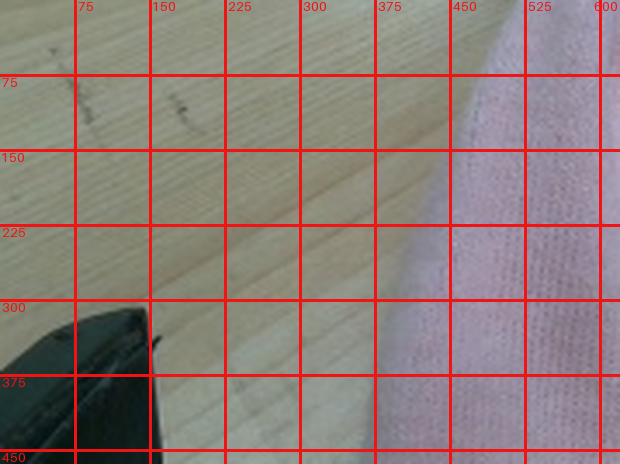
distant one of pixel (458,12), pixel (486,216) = Pixel (458,12)
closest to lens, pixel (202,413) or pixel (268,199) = Pixel (202,413)
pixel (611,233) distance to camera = 15.0 centimeters
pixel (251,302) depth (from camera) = 16.9 centimeters
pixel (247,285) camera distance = 17.1 centimeters
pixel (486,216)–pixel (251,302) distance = 5.5 centimeters
